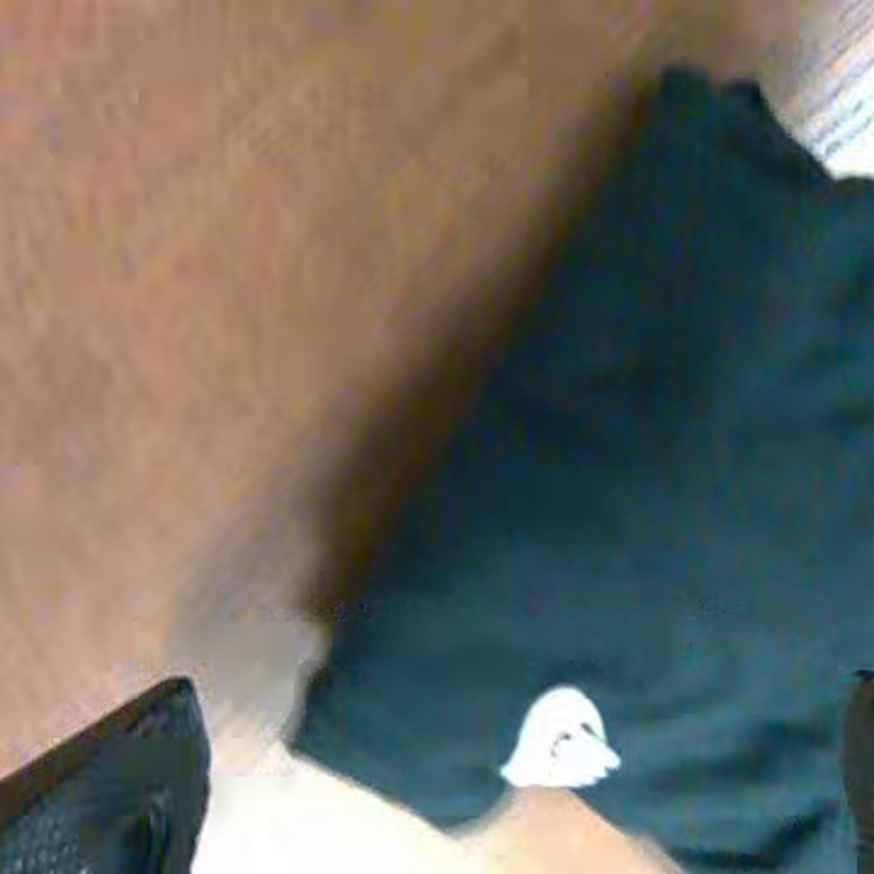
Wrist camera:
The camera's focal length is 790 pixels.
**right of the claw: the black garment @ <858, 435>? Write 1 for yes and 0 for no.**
1

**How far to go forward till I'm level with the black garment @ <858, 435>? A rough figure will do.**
8 centimeters

